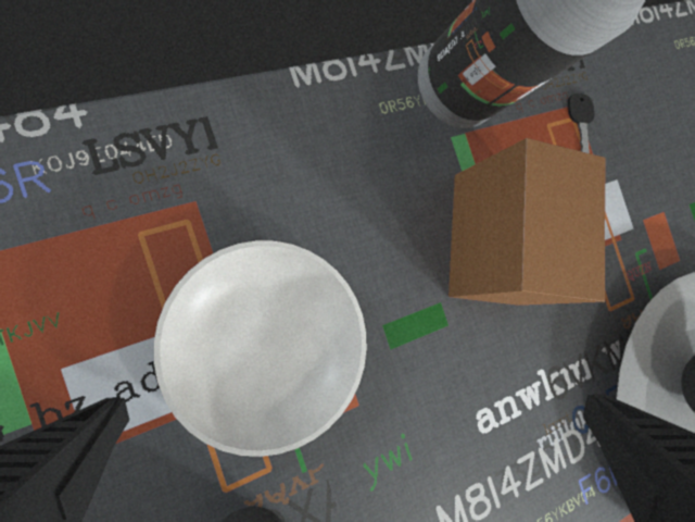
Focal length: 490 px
Of the bottle seen at [513, 52] and the key seen at [581, 115], which has the smaller depth?
[a] the key [b] the bottle
[b] the bottle
Of the bowl seen at [260, 348] and the spot at pixel [604, 508], which has the smaller depth?
[a] the bowl seen at [260, 348] [b] the spot at pixel [604, 508]
[a] the bowl seen at [260, 348]
Of the spot at pixel [204, 139] and the spot at pixel [450, 179], which has the smaller depth?
[a] the spot at pixel [450, 179] [b] the spot at pixel [204, 139]
[b] the spot at pixel [204, 139]
Note to self: check how much farther the spot at pixel [278, 137] is from the camera than the spot at pixel [74, 165].
[a] 0.065 m [b] 0.041 m
[b] 0.041 m
From the camera, how far is the block seen at [530, 227]?
[a] 0.598 m [b] 0.275 m
[b] 0.275 m
Depth reading at the spot at pixel [98, 187]?
[a] 0.276 m [b] 0.131 m
[a] 0.276 m
How far does the camera sit from the spot at pixel [229, 433]?
[a] 0.269 m [b] 0.432 m
[a] 0.269 m
